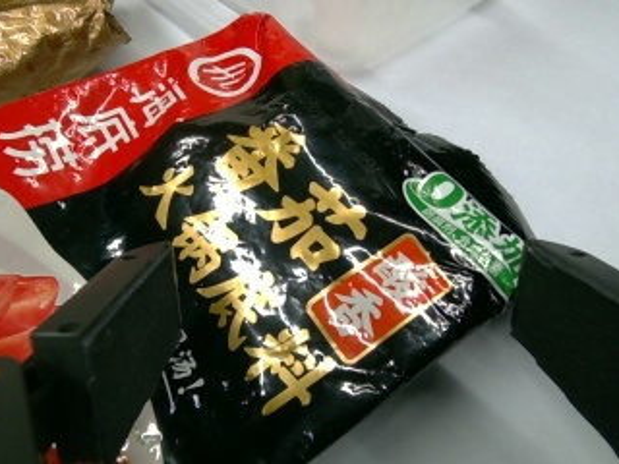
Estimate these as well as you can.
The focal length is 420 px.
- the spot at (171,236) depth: 4.4 in
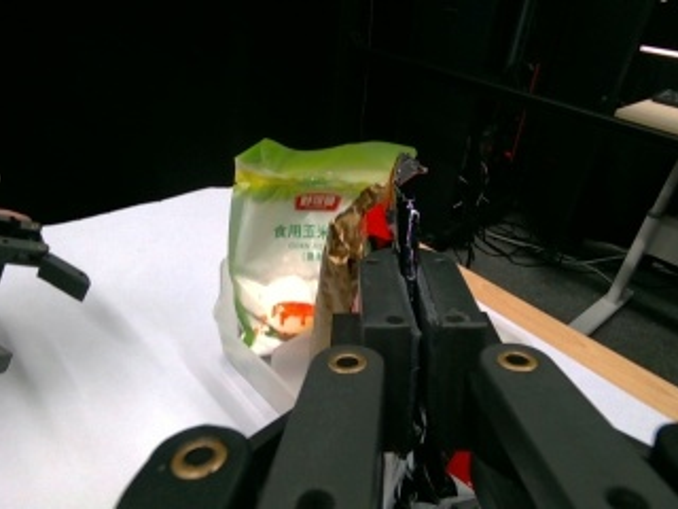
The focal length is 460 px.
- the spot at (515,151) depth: 81.8 in
